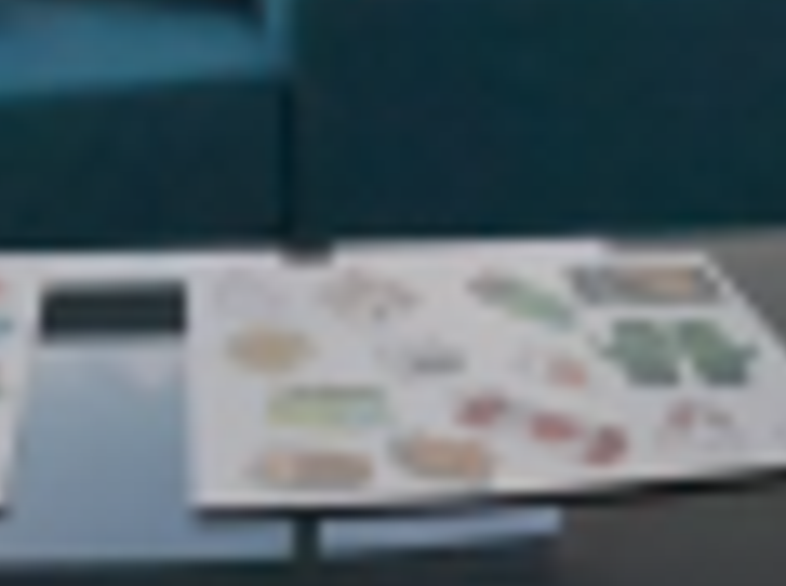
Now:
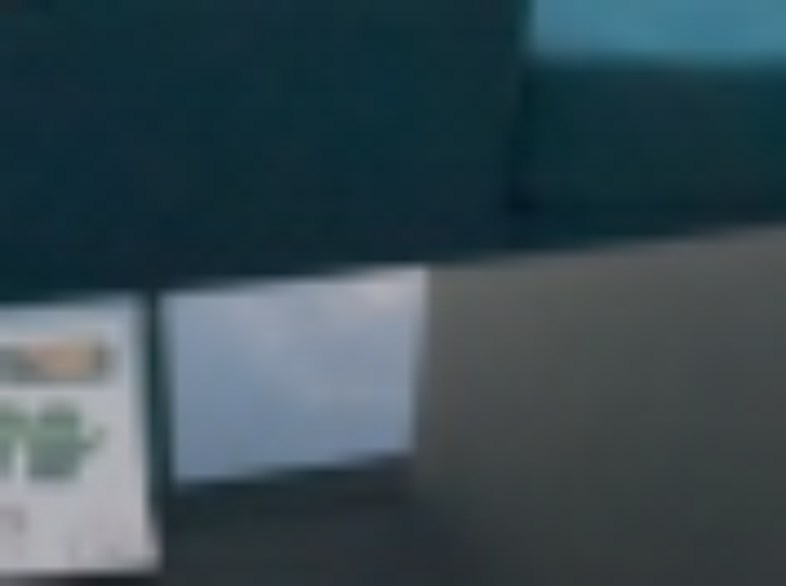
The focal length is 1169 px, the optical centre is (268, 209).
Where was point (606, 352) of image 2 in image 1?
out of view
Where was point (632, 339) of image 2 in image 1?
out of view
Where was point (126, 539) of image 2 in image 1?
out of view
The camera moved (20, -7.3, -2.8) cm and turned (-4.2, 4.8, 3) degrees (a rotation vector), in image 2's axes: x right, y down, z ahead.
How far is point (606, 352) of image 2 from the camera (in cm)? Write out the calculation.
Match in image 1: out of view, so can't triangulate
Estimated depth ≈ 47.8 cm
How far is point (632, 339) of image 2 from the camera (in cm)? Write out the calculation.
Match in image 1: out of view, so can't triangulate
Estimated depth ≈ 48.5 cm
